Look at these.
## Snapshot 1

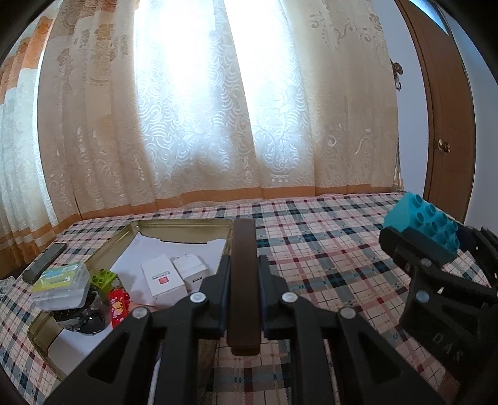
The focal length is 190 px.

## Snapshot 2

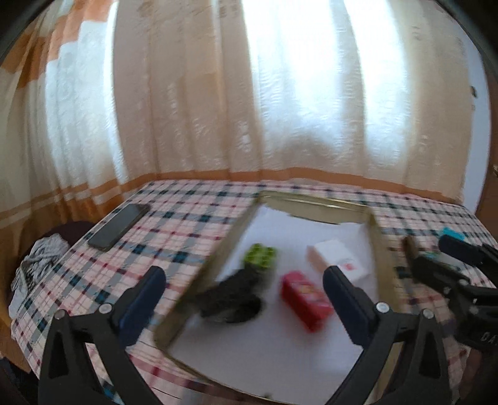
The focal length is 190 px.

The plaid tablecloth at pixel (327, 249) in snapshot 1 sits 280mm from the camera.
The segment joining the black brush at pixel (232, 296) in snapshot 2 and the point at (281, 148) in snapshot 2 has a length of 387mm.
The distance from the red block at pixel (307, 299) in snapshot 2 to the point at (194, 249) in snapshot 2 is 183mm.
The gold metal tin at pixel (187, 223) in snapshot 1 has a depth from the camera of 308mm.
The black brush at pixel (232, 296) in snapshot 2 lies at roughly 152mm from the camera.
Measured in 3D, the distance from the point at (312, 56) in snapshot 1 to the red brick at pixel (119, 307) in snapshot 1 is 604mm.
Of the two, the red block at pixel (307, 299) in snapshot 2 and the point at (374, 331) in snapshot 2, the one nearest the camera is the point at (374, 331) in snapshot 2.
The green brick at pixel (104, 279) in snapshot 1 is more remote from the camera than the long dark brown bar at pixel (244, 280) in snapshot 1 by 79mm.
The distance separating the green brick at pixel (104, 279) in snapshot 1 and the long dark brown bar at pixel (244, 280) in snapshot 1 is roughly 193mm.
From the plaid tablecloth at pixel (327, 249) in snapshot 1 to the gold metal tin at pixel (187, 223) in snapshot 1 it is 233mm.
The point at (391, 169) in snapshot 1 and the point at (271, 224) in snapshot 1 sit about 467mm from each other.
